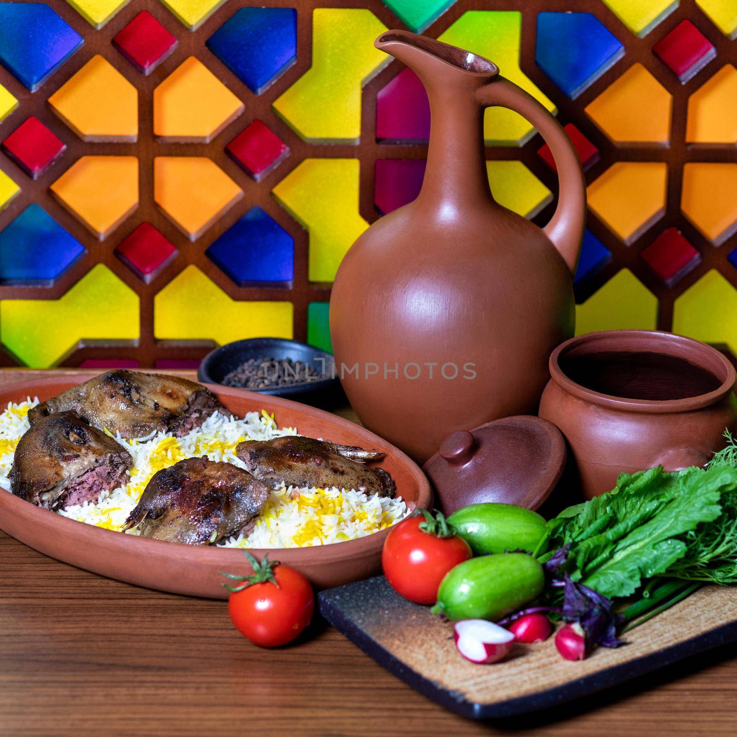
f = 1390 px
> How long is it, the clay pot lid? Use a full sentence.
The estimate for the length of the clay pot lid is 8.6 centimeters.
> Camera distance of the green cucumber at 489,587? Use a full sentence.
Measured from the camera, the green cucumber at 489,587 is 73.9 centimeters away.
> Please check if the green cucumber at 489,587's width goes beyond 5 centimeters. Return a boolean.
false
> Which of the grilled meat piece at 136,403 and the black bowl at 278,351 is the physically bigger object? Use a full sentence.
Out of the grilled meat piece at 136,403 and the black bowl at 278,351, the one that is bigger in person is the grilled meat piece.
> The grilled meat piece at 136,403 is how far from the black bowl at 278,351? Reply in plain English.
Straight-line distance, the black bowl at 278,351 to the grilled meat piece at 136,403: 19.8 centimeters.
